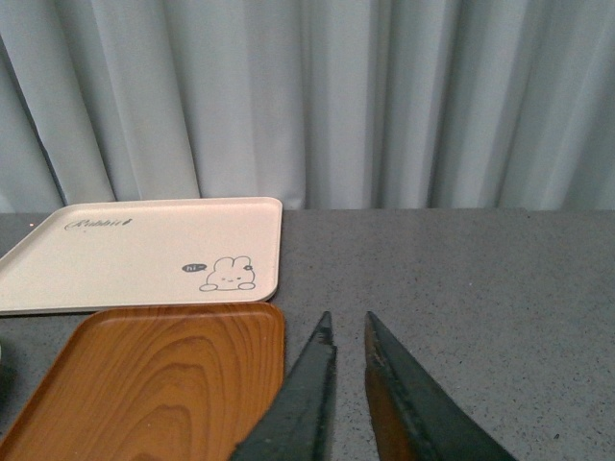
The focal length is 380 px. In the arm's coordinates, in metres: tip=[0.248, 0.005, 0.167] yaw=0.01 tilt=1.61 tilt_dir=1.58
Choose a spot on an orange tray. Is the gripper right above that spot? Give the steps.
Orange tray: pixel (167, 383)
Where the gripper would land: below the picture
Offset right in the picture ≈ -0.146 m
Offset up in the picture ≈ 0.168 m
Picture right, in the arm's axes = (cos(yaw), sin(yaw)) = (cos(0.01), sin(0.01)) = (1.000, 0.010)
Picture up, in the arm's axes = (-sin(yaw), cos(yaw)) = (-0.010, 1.000)
Move = offset right × picture right + offset up × picture up = -0.146 × (1.000, 0.010) + 0.168 × (-0.010, 1.000) = (-0.148, 0.167) m
Goal = tip + move = (0.248, 0.005) + (-0.148, 0.167) = (0.100, 0.172) m
Distance to move = √((-0.148)² + 0.167²) = 0.223 m
Lined up (within 0.02 m)? 0.223 ≥ 0.02, so no
